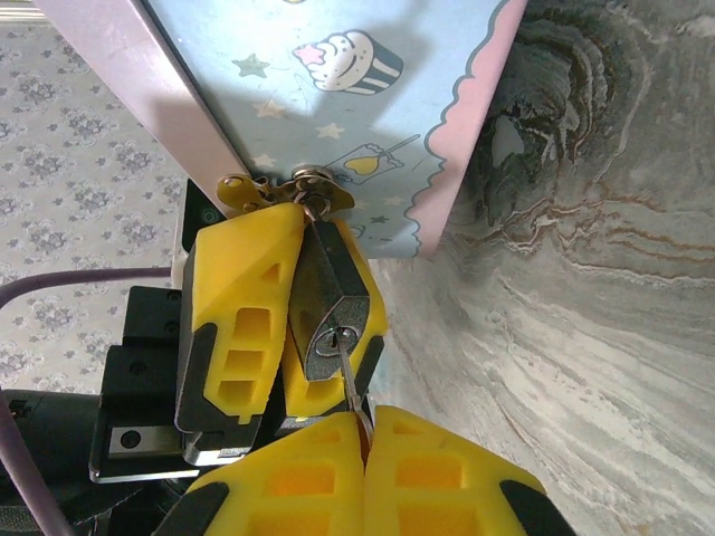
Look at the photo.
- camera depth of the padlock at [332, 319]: 0.108 m.
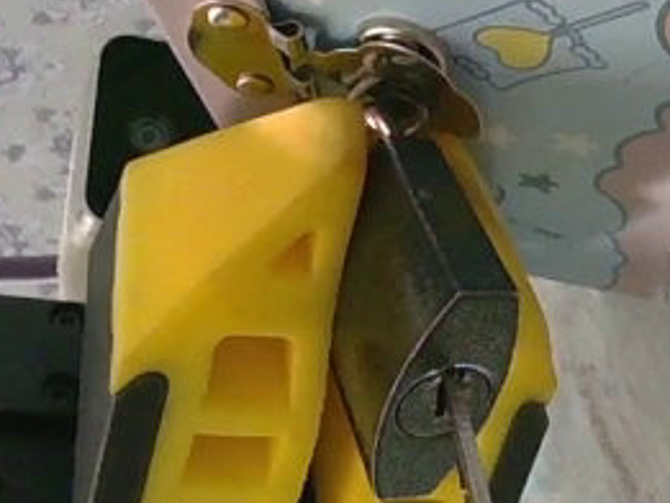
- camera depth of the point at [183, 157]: 0.133 m.
